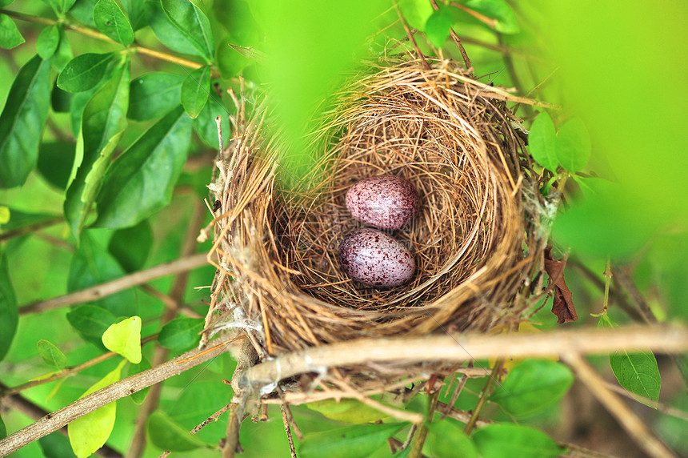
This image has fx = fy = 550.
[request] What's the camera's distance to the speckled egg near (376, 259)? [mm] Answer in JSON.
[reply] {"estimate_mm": 151}
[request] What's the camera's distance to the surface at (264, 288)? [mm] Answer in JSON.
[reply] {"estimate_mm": 121}
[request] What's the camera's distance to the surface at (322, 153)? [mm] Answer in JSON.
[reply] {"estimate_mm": 159}
